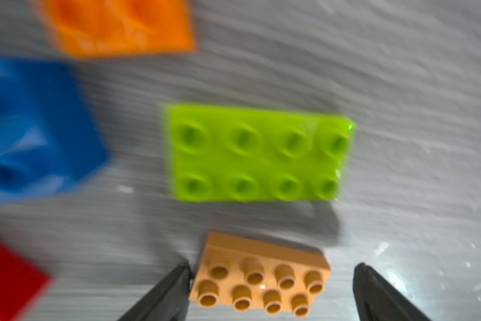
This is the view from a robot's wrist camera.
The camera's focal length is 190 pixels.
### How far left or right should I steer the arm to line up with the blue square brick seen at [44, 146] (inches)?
left by 2 inches

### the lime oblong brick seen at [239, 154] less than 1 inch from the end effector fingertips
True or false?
false

